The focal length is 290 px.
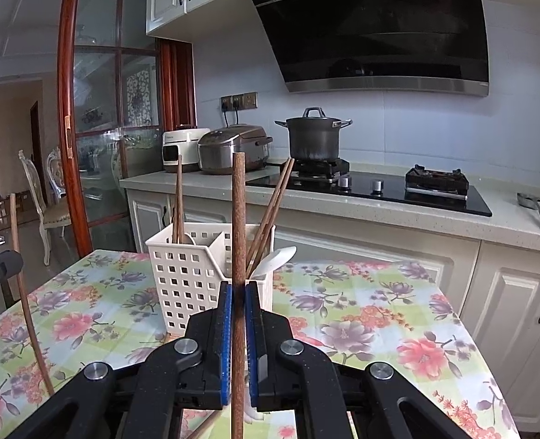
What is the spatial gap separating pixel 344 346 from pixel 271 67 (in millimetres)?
1386

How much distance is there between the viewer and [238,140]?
47.66 inches

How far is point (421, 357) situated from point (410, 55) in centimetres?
101.8

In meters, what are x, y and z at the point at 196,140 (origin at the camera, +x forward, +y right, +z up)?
(1.367, -0.361, 0.397)

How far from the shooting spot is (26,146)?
394.2cm

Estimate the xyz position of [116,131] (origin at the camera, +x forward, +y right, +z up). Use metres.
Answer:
(1.430, -0.872, 0.514)

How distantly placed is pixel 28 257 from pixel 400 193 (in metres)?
3.353

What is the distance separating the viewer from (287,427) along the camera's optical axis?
0.771 feet

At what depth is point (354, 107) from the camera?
118.9 cm

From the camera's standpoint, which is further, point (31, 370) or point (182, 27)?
point (182, 27)

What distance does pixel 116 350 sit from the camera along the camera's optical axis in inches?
12.90

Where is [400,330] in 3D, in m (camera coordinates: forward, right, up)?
(0.375, 0.200, -0.162)

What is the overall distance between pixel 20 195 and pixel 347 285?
6.100 meters

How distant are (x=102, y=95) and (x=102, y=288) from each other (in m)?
1.308

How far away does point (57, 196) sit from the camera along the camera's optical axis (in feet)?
8.942

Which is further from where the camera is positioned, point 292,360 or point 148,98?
point 148,98

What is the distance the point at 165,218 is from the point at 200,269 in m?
0.963

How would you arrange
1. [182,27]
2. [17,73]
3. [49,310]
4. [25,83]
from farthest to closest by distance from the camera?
[25,83] → [17,73] → [182,27] → [49,310]

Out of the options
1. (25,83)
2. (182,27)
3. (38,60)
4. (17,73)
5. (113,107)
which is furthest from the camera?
(25,83)

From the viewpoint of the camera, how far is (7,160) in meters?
3.638

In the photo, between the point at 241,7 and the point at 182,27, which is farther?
the point at 182,27

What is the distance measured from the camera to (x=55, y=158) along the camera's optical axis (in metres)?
2.686

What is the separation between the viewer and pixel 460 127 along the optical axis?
951mm
